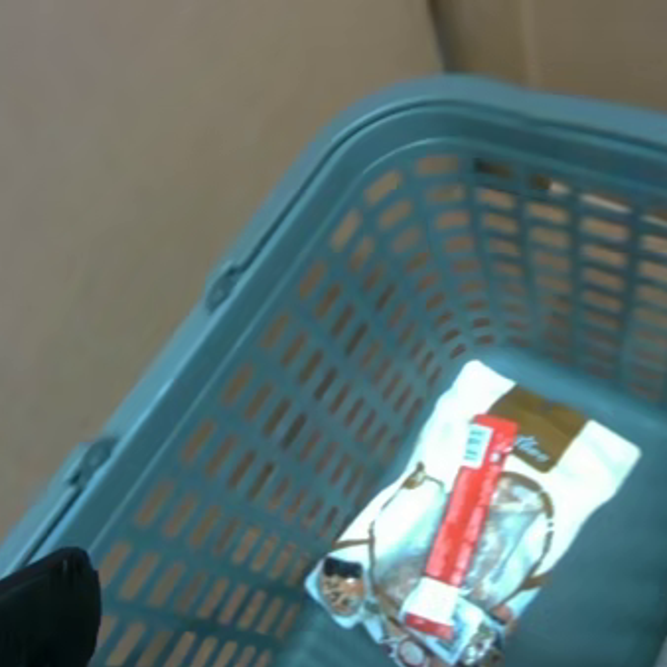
Which way should the red wrapper at pixel (490, 437) be pushed to move it toward the nearest side edge of the photo, right or left?
right
Would the test x < width / 2 evaluate to true for the red wrapper at pixel (490, 437)?
no
